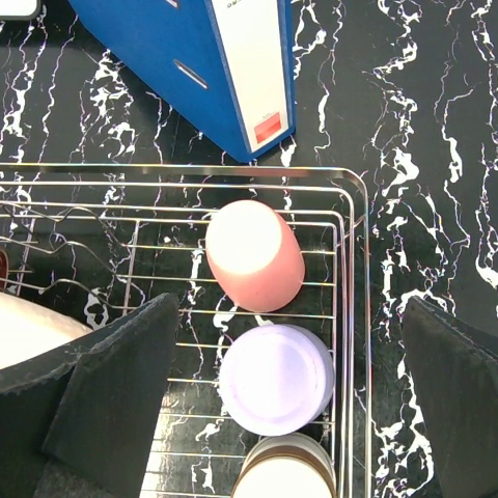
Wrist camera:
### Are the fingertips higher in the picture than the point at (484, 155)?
No.

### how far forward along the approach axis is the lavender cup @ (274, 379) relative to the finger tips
Close to 11 mm.

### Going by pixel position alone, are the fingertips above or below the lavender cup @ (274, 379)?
In the camera image, the fingertips are above the lavender cup @ (274, 379).

